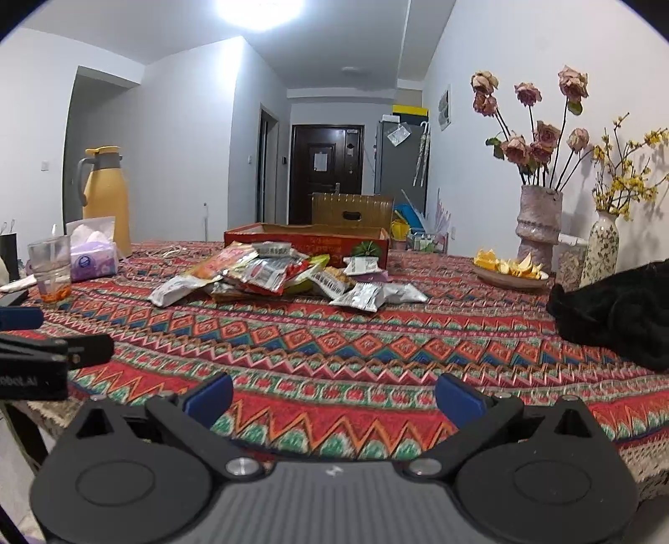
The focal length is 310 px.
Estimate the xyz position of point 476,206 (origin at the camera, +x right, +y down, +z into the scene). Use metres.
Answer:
(0.784, -0.536, 1.553)

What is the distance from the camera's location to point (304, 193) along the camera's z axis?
191.70 inches

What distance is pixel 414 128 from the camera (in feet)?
9.398

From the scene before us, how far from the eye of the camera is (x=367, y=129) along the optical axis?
174.56 inches

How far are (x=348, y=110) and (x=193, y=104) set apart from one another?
2686mm

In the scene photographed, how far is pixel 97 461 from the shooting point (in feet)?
0.146

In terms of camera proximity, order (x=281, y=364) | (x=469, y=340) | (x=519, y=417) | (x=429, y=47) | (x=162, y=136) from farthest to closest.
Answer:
1. (x=162, y=136)
2. (x=429, y=47)
3. (x=469, y=340)
4. (x=281, y=364)
5. (x=519, y=417)

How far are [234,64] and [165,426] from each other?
3525 millimetres

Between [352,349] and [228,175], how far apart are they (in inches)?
119.07

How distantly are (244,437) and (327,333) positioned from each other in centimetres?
17.1

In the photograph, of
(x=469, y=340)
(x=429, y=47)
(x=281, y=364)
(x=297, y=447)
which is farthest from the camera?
(x=429, y=47)

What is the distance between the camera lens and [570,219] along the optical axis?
26.35 inches

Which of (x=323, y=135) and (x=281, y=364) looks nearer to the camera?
(x=281, y=364)

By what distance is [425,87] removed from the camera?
295.5cm

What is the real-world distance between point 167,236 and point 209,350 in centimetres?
333.8

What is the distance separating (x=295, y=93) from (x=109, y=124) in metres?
2.843

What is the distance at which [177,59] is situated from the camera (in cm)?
234.7

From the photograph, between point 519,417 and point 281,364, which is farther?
point 281,364

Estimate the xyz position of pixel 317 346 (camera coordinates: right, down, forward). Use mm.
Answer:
(-18, 43, 301)

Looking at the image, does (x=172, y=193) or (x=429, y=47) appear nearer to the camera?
(x=429, y=47)

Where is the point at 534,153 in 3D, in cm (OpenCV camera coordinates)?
(46.3, -34.7, 55.3)

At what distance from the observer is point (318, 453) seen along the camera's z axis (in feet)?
0.551

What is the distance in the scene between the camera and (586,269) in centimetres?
45.4
